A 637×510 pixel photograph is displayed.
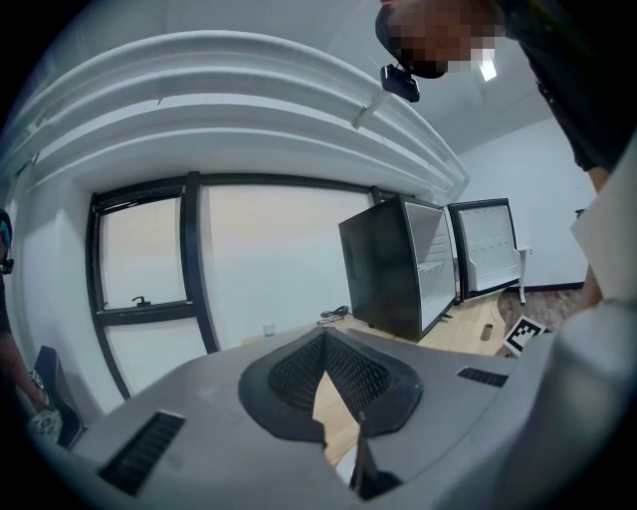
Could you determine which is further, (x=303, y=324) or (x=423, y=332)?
(x=303, y=324)

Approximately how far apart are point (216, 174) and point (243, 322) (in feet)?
3.426

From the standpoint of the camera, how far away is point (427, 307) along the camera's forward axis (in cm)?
53.6

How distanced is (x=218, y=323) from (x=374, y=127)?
5.822 ft

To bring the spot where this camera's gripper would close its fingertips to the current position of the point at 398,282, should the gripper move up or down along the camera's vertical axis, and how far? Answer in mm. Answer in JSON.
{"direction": "down", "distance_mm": 38}

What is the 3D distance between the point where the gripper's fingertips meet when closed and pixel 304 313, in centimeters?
105.2

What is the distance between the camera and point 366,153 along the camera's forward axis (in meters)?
1.194

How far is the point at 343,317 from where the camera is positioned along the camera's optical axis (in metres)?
0.759

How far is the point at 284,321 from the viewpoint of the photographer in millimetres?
1007

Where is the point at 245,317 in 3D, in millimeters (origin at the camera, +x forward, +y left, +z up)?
(898, 506, -421)

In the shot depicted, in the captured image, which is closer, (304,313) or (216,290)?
(216,290)

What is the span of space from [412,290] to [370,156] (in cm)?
131.7

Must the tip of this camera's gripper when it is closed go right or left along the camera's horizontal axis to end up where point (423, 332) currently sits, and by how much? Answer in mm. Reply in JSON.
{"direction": "right", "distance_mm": 324}

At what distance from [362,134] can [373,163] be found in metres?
0.286

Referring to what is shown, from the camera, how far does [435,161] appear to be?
4.616 feet

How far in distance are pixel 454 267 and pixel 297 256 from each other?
974mm

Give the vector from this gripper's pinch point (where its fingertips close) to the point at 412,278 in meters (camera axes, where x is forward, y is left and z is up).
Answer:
(0.294, -0.263, -0.019)

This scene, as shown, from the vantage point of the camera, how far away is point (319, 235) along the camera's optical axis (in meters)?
1.221

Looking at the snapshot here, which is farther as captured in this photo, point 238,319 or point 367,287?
point 238,319

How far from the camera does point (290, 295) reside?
1049 millimetres

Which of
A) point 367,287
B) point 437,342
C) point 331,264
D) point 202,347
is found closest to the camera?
point 437,342

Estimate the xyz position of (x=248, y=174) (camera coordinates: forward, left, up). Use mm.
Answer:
(980, 542, 591)

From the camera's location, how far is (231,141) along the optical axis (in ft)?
2.243

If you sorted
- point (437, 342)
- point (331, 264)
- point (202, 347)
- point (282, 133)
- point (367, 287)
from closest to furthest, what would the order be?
point (437, 342)
point (367, 287)
point (202, 347)
point (282, 133)
point (331, 264)

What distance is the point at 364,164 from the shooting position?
3.784 feet

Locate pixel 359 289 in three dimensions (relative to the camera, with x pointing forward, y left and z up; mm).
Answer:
(623, -165, -151)

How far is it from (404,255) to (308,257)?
2.652 ft
